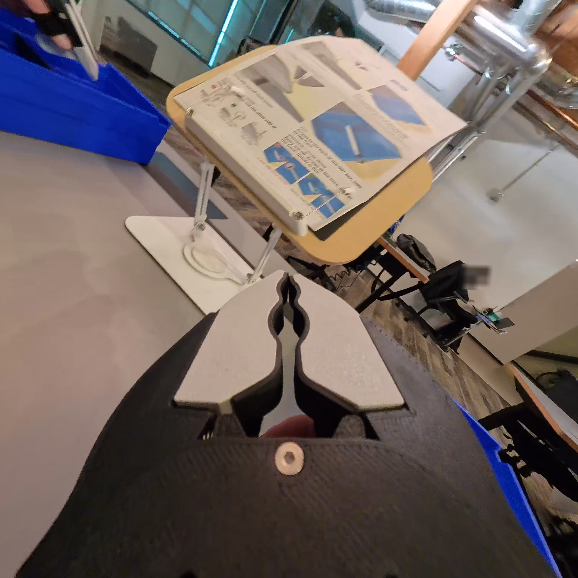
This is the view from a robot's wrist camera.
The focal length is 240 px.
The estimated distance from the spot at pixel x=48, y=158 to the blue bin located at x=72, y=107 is 0.084 meters.
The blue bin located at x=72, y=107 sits 0.359 meters from the camera.
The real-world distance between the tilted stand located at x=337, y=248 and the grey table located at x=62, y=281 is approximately 0.290 meters.
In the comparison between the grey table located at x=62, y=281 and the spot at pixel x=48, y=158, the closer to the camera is the grey table located at x=62, y=281.
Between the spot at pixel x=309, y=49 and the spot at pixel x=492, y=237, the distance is 4.487 meters.
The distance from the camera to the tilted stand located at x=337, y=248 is 0.287 meters.
